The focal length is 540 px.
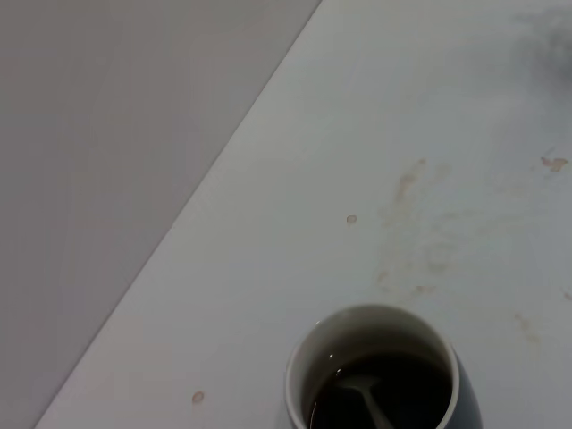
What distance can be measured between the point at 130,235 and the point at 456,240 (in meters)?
0.258

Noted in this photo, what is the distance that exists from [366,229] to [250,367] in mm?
139

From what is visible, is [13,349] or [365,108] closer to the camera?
[13,349]

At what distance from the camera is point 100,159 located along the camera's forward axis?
1.358 ft

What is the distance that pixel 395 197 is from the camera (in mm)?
441

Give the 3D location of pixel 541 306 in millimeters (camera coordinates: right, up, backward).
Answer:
(161, -55, -339)

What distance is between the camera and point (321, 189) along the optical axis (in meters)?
0.474

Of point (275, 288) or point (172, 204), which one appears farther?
point (172, 204)

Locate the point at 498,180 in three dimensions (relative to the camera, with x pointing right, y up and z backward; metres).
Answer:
(0.166, 0.027, -0.419)

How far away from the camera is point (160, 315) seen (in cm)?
43.0

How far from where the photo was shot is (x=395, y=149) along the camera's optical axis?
48.0 centimetres

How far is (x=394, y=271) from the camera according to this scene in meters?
0.391

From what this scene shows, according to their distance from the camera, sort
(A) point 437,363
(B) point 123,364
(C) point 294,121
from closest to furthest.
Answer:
1. (A) point 437,363
2. (B) point 123,364
3. (C) point 294,121

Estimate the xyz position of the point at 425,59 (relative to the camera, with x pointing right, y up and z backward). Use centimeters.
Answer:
(14.9, 16.1, -56.0)

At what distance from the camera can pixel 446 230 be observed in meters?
0.402

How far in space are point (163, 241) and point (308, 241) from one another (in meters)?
0.139

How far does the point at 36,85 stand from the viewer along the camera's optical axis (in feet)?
1.170

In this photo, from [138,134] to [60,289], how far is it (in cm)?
13.7

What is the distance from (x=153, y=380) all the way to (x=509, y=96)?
379mm

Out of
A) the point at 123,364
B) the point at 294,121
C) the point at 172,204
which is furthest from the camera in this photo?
the point at 294,121

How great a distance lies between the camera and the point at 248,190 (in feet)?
1.650

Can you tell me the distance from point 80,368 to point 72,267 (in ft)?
0.257
